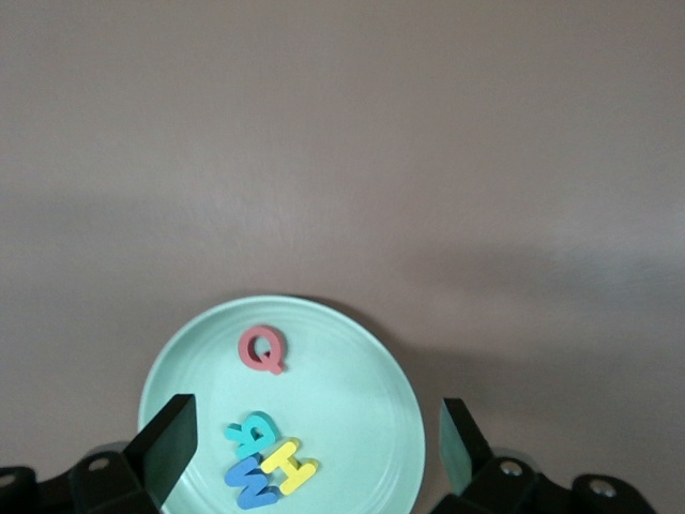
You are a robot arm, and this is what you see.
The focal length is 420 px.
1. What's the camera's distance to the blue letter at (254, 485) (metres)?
Around 0.300 m.
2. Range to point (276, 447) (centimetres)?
Point (276, 447) sits about 30.2 cm away.
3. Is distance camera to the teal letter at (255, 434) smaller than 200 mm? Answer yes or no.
No.
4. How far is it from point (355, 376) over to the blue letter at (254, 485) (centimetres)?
11.1 cm or so.
